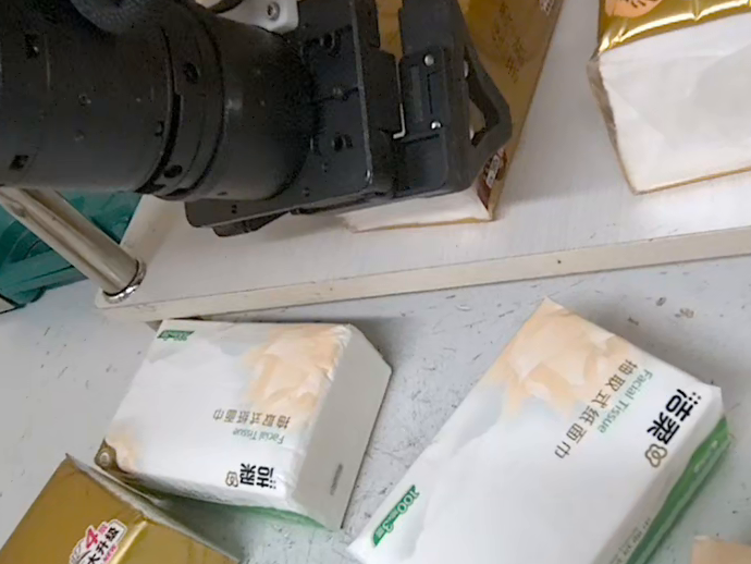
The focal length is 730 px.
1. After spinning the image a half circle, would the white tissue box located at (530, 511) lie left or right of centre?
Left
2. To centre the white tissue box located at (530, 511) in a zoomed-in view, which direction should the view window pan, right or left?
Right
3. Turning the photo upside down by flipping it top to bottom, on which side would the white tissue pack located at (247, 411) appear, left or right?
Left
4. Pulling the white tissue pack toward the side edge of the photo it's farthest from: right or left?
Right
